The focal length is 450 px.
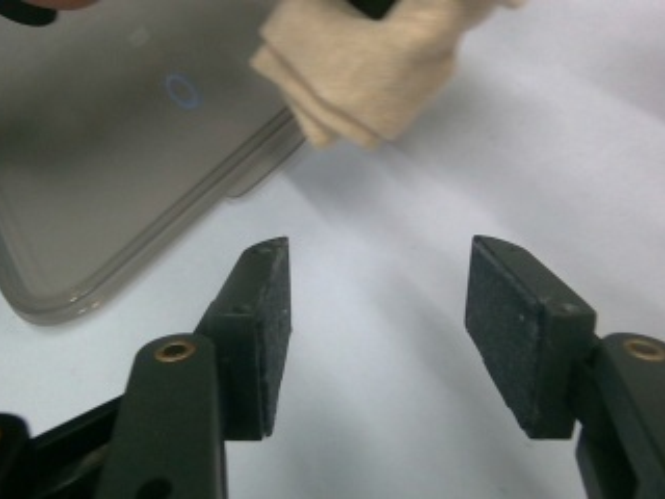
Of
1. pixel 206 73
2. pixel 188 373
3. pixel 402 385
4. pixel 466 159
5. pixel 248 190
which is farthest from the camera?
pixel 206 73

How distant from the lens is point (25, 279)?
19.2 centimetres

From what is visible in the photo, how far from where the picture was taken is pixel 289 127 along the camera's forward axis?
0.617 feet

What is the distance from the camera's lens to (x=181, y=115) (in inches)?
8.26

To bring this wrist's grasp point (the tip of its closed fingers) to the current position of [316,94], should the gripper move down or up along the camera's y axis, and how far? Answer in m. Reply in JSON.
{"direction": "up", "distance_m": 0.053}

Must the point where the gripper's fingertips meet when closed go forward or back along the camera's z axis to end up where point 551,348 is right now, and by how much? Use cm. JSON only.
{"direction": "back", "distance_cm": 4.3}

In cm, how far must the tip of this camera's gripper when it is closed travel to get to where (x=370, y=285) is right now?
3.9

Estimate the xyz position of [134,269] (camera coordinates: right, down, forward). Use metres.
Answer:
(-0.079, 0.008, 0.181)

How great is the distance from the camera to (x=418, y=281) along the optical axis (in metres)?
0.147

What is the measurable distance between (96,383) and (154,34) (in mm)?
183

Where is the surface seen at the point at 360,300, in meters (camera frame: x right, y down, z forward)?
(0.009, 0.017, 0.149)

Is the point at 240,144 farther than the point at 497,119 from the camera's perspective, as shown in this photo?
Yes

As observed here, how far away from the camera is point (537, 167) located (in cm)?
15.1

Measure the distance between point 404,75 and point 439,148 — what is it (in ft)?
0.163

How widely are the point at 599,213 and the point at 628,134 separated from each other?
0.104 ft

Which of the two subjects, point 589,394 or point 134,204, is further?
point 134,204

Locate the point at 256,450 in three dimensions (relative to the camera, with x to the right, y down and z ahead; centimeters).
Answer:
(-2.3, 6.2, 13.9)

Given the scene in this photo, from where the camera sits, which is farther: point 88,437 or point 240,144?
point 240,144

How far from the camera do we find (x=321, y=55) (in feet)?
0.414

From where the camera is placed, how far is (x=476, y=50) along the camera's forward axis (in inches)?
7.06

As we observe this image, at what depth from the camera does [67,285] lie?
0.605ft

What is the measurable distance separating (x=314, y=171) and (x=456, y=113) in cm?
5.8

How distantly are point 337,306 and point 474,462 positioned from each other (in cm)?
6.1

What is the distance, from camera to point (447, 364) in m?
0.133

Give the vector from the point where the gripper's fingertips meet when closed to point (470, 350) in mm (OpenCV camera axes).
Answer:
(30, 22, 21)

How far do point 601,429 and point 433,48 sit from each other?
3.75 inches

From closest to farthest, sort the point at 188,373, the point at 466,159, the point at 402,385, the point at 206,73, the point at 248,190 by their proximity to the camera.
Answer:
the point at 188,373
the point at 402,385
the point at 466,159
the point at 248,190
the point at 206,73
